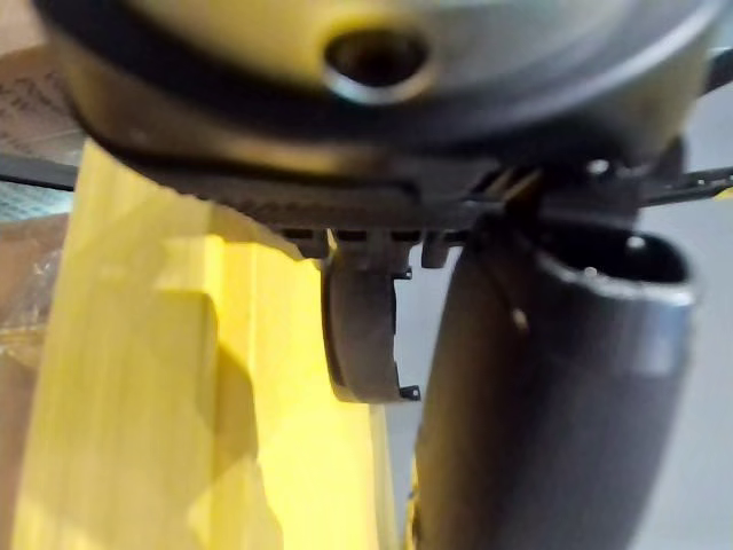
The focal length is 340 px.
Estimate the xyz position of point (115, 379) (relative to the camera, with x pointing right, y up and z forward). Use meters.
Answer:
(-0.072, -0.023, 0.093)

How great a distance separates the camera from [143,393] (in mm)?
91

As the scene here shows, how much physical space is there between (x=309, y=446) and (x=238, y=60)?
153 millimetres

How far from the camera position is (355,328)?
0.551 feet

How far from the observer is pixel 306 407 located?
15.5cm

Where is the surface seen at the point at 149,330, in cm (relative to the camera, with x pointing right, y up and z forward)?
(-6.5, -1.0, 9.6)

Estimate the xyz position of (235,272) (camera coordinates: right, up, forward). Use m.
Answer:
(-0.049, 0.007, 0.114)

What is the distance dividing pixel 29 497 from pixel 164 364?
0.05 meters

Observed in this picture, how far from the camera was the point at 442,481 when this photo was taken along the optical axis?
6.9 cm

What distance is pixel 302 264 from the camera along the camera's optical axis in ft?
0.55

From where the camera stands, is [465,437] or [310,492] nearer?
[465,437]

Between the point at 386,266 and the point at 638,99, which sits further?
the point at 386,266

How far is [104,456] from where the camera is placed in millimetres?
87

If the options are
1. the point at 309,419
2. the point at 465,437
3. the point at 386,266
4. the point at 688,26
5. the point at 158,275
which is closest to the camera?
the point at 688,26

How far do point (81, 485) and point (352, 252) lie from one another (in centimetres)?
9.3

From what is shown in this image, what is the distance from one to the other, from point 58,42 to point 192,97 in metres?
0.01

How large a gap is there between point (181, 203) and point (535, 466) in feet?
0.39

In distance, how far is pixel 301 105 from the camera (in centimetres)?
4.5

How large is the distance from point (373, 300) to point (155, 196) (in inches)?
3.67

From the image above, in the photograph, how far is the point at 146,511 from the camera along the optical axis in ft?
0.27

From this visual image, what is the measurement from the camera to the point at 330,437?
187mm

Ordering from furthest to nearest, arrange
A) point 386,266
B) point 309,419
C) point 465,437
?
1. point 309,419
2. point 386,266
3. point 465,437

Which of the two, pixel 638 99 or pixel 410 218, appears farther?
pixel 410 218
